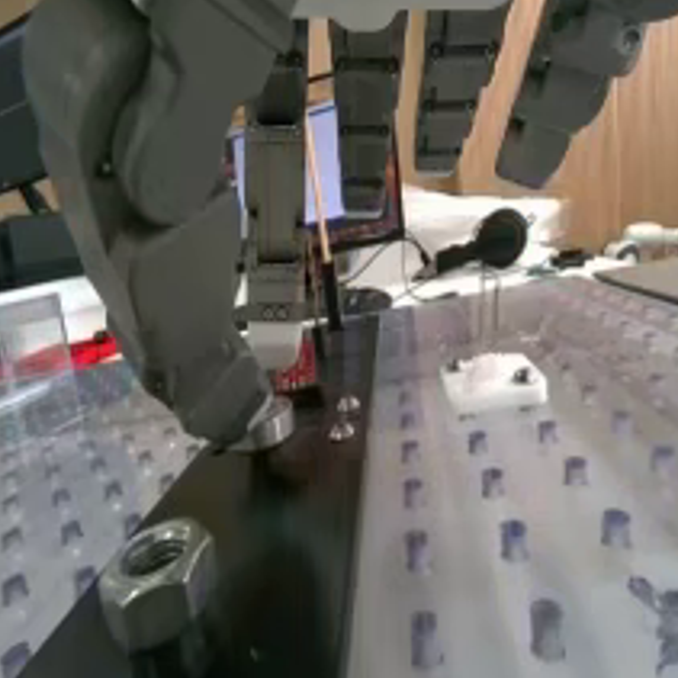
Prompt: From this vantage point, how far off is the surface at <673, 268>? Use metres. Answer in a sentence.
Response: From the lens, the surface at <673, 268> is about 0.340 m away.

Prompt: Where along the depth axis is the surface at <586, 416>, counting from the camera? Use metres. Answer in a sentence.
Response: The estimated depth of the surface at <586, 416> from the camera is 0.158 m.

Prompt: From the camera, how far is the surface at <541, 522>? Use metres. Answer in a sentence.
Response: The photo places the surface at <541, 522> at a depth of 0.114 m.

Prompt: The surface at <27, 515> — depth? Use metres. Answer in a sentence.
Response: The camera is separated from the surface at <27, 515> by 0.174 m.

Prompt: I need to know: is the surface at <162, 412> over 0.4 m from the camera?
Response: no

Prompt: Which object has the greater depth, the surface at <245, 496> or the surface at <149, 438>? Answer in a sentence.
Response: In this photo, of the surface at <245, 496> and the surface at <149, 438>, the more distant one is the surface at <149, 438>.

